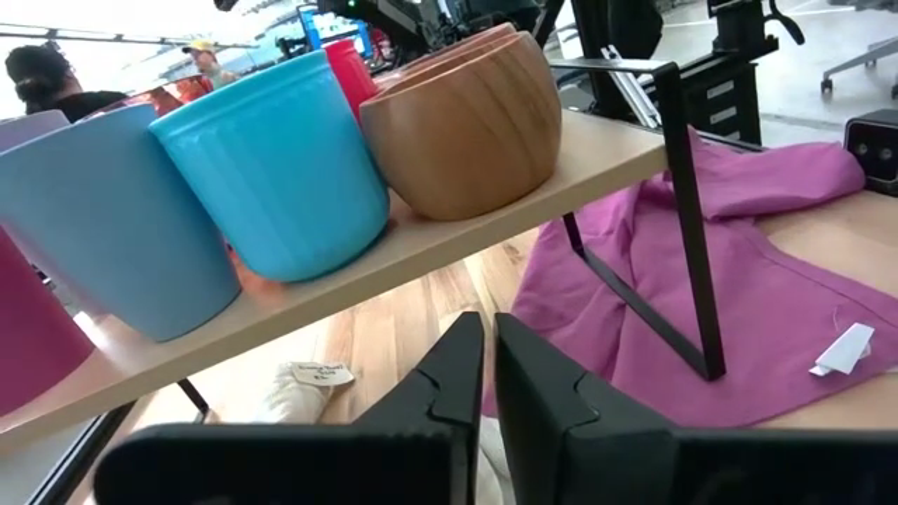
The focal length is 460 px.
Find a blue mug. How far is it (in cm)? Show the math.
Location: (263, 142)
Edges: (233, 83), (323, 272)
Apparent size = √((323 − 233)² + (272 − 83)²) = 209 px
Real size ≈ 8.7 cm
Depth = focal length × real size ÷ apparent size = 460 × 8.7 ÷ 209 = 19.1 cm
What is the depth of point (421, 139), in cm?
19.0
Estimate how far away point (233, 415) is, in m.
0.414
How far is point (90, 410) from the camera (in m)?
0.207
